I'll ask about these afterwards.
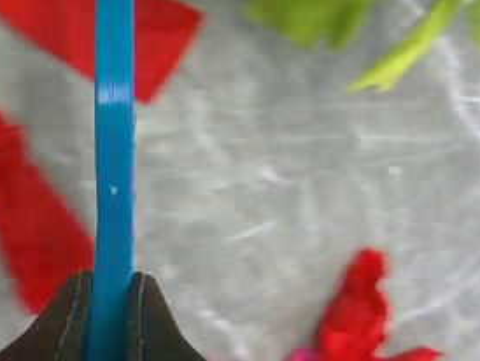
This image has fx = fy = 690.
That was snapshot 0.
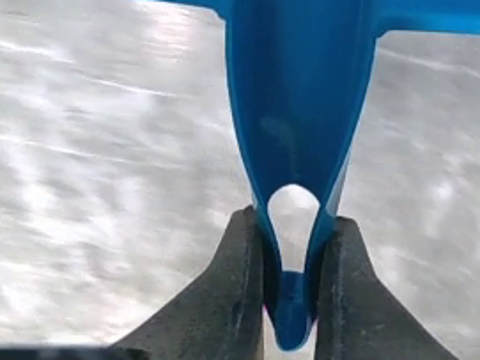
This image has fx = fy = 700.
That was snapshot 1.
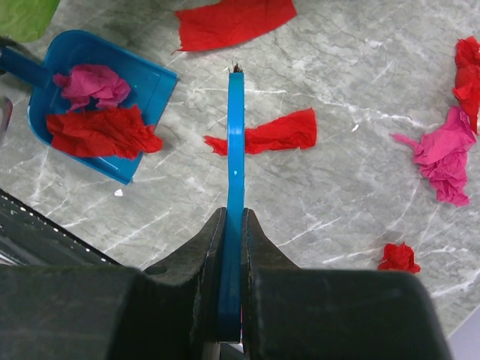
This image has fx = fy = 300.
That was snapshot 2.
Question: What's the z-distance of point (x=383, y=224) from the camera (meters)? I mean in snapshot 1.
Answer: 0.197

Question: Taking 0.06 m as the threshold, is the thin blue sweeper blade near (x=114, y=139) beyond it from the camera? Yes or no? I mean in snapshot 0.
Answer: Yes

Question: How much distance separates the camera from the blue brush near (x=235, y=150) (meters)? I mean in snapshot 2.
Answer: 0.144

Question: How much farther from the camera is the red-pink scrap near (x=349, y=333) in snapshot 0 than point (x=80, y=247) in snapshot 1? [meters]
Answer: 0.148

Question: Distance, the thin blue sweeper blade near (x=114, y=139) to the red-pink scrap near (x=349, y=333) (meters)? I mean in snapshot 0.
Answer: 0.250

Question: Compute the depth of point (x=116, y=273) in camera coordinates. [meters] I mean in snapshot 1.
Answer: 0.219

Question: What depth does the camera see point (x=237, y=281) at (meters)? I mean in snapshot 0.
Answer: 0.338

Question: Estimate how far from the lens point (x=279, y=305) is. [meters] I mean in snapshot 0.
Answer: 0.360

